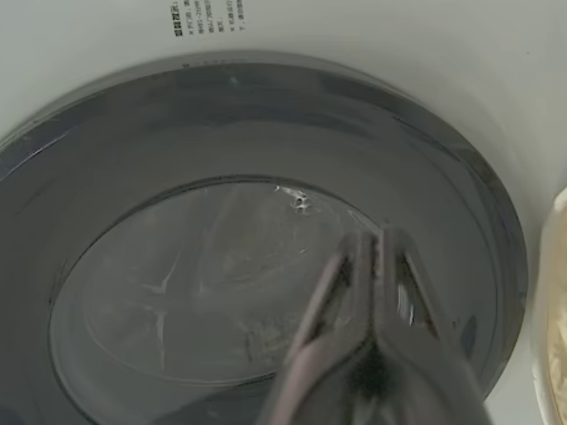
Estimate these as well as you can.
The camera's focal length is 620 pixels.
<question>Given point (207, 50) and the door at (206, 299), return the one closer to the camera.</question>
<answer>point (207, 50)</answer>
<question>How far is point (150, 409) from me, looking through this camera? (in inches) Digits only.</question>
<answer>23.1</answer>
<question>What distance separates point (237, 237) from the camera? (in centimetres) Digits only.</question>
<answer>51.3</answer>
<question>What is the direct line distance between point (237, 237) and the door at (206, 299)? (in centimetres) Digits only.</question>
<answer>7.7</answer>
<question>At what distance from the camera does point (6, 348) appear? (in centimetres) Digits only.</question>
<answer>46.2</answer>
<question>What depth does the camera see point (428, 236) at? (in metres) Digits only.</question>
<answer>0.468</answer>
